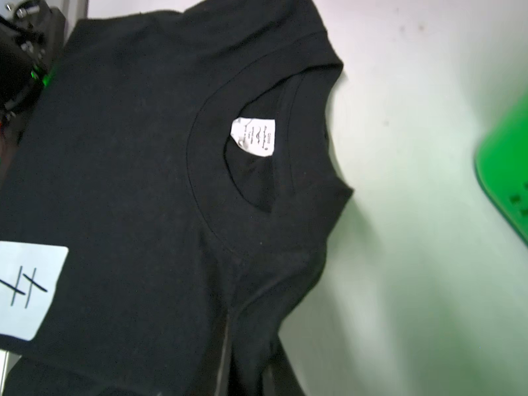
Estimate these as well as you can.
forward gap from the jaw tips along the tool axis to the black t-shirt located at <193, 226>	53 mm
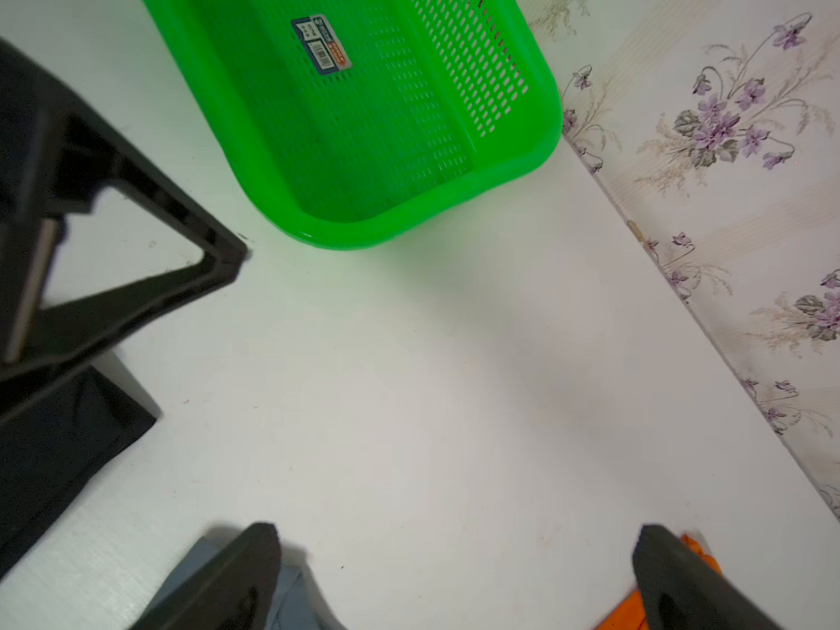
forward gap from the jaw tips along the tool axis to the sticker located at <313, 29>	371 mm
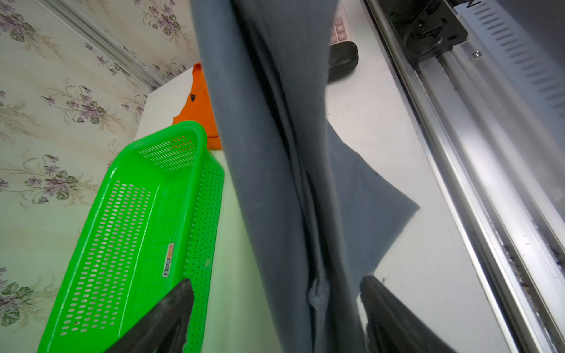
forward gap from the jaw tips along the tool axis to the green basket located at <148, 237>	251 mm
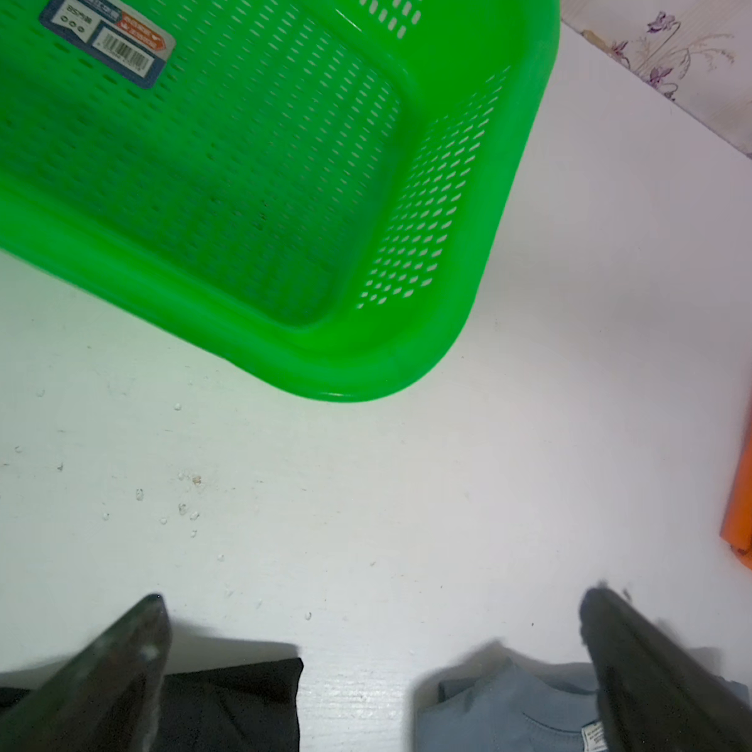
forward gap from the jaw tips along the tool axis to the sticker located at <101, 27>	213 mm
